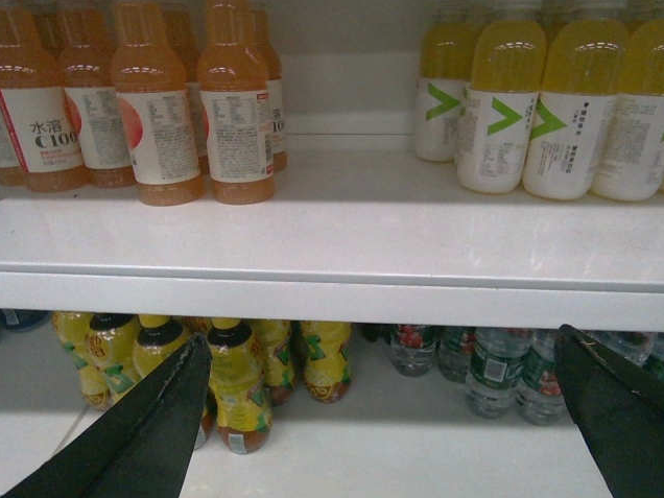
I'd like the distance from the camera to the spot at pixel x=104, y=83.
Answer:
The spot at pixel x=104, y=83 sits about 42.2cm away.
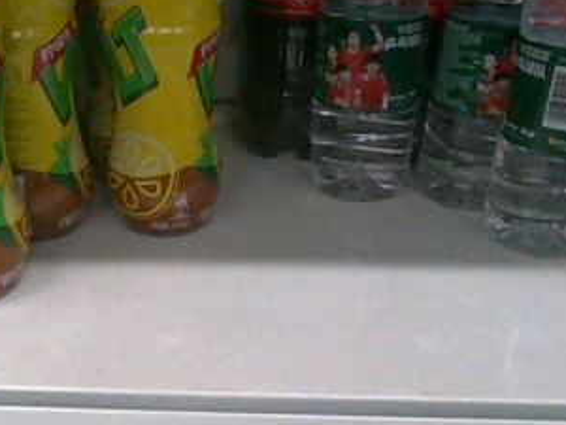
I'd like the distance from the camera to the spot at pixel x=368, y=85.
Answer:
The spot at pixel x=368, y=85 sits about 46.0cm away.
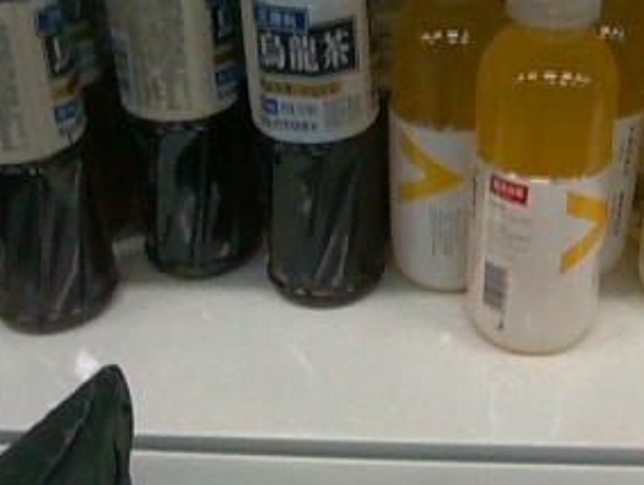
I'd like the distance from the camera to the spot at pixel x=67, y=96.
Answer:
The spot at pixel x=67, y=96 sits about 43.2cm away.
